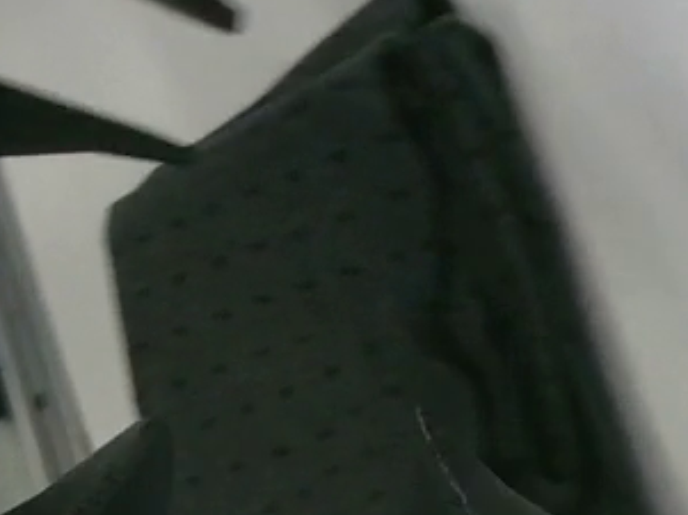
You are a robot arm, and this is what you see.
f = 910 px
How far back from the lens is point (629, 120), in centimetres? I'd estimate 29.9 cm.
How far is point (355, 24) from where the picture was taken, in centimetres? Maybe 33.8 cm.
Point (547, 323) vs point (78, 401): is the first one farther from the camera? No.
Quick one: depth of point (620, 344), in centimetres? Close to 29.1 cm.
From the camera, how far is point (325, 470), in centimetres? 32.2 cm or so.
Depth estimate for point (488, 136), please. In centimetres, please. Maybe 30.8 cm.
